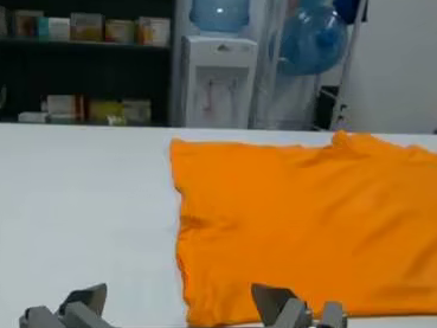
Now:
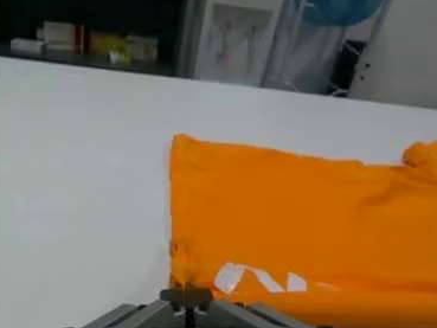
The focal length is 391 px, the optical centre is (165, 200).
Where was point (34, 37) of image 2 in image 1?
[39, 109]
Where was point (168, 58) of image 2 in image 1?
[161, 117]
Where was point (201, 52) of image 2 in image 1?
[190, 108]
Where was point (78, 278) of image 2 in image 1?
[81, 269]
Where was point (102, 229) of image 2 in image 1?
[99, 237]
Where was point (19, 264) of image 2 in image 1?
[36, 263]
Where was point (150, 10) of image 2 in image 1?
[141, 76]
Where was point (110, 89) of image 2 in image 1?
[104, 140]
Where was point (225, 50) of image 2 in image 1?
[211, 104]
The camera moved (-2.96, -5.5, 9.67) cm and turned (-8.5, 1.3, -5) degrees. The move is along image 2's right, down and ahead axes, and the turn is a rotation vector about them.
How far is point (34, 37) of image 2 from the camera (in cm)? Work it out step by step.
Match in image 1: (39, 109)
Lens distortion: small
Corrected for the turn = (39, 109) rotated by (8.5, -1.3, 5) degrees = (34, 32)
Parallax in y = 32 - 37 = -5 px, too small to triangulate
Depth by eye: about 185.0 cm
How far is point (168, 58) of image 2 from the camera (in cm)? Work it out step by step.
Match in image 1: (161, 117)
Lens distortion: small
Corrected for the turn = (161, 117) rotated by (8.5, -1.3, 5) degrees = (162, 54)
Parallax in x = 162 - 168 = -6 px, too small to triangulate
Depth by eye: about 184.8 cm
